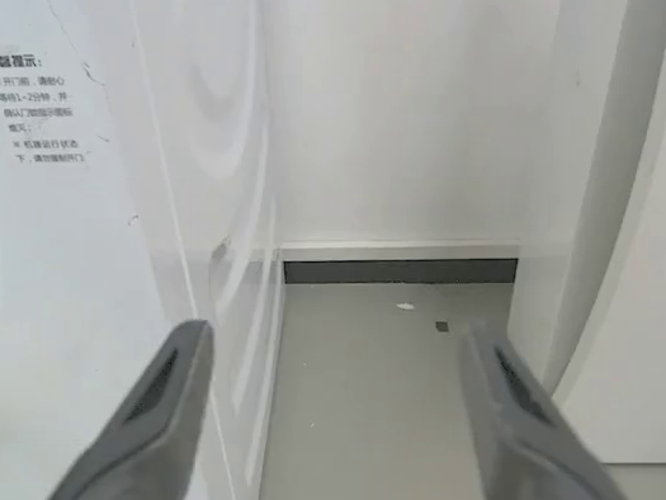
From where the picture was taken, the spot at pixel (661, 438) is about 61.3 cm away.
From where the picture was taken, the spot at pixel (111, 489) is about 7.3 cm away.
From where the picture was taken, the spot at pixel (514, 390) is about 9.6 cm away.
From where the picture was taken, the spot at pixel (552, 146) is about 60.1 cm away.
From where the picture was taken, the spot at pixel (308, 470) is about 66.9 cm away.
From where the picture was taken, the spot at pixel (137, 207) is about 29.3 cm away.
